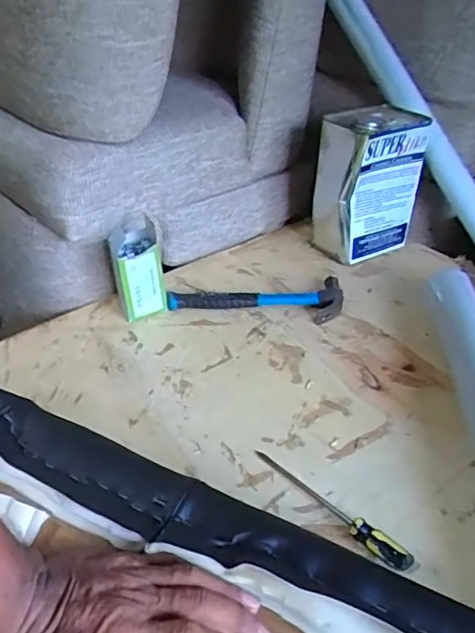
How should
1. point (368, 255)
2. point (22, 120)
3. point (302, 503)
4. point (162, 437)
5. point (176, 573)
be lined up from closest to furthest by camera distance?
point (176, 573)
point (302, 503)
point (162, 437)
point (22, 120)
point (368, 255)

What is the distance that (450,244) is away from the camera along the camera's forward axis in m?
0.969

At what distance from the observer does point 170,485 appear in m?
0.460

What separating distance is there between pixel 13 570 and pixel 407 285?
0.674 metres

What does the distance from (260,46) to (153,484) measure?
2.283ft

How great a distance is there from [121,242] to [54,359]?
0.182 metres

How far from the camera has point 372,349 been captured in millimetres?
726

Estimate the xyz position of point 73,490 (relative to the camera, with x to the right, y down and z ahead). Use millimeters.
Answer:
(-135, 143, 438)

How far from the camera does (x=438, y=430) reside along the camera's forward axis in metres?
0.618

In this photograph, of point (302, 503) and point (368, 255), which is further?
point (368, 255)

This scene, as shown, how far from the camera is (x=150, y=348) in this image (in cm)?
73.9

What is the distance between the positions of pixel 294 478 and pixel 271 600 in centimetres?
20.0

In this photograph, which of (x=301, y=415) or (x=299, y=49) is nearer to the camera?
(x=301, y=415)

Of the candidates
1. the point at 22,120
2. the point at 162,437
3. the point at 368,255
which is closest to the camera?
the point at 162,437

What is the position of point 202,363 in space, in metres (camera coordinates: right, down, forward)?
(-0.046, 0.062, 0.707)

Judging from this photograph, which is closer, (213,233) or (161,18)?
(161,18)

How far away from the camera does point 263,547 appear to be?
16.01 inches

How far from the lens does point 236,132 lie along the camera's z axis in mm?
839

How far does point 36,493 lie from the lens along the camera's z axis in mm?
447

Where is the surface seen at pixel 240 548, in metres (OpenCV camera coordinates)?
(0.002, 0.176, 0.405)

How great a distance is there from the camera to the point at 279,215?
974mm

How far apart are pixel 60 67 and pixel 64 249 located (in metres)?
0.244
